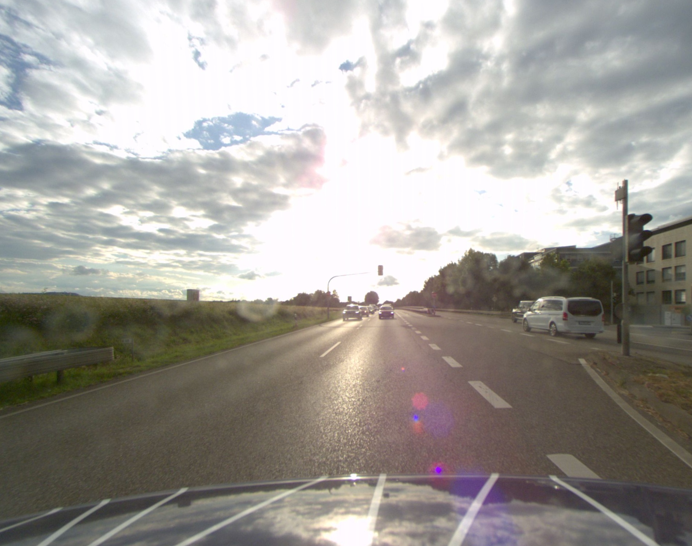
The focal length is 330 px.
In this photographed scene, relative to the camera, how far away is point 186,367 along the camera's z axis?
9749mm

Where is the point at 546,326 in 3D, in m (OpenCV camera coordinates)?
(9.86, 2.62, 14.95)

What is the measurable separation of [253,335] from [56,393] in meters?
12.9

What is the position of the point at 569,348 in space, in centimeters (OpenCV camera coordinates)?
(815, 272, 1092)

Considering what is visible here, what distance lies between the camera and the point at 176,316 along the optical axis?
18416 mm

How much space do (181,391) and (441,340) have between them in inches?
409

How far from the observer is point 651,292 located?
155ft

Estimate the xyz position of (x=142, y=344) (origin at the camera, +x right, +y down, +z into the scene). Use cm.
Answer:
(-801, 293, 1413)

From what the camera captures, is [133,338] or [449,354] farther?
[133,338]

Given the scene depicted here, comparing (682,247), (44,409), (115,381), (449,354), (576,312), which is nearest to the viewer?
(44,409)

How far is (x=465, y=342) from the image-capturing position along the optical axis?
13.1 m

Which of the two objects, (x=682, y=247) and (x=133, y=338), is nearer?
(x=133, y=338)

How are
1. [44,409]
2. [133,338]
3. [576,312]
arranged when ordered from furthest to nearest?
[133,338], [576,312], [44,409]

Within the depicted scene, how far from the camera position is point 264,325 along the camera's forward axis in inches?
1071

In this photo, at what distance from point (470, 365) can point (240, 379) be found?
579cm

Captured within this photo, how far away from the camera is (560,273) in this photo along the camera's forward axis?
52.4m

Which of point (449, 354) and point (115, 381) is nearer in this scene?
point (115, 381)

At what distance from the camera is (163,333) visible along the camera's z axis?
634 inches

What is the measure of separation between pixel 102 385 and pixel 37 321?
219 inches

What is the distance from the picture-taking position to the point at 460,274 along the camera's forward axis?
7018cm

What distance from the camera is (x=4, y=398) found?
6.81m

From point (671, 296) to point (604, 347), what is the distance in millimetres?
51658

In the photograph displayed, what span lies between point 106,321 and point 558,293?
57753 mm
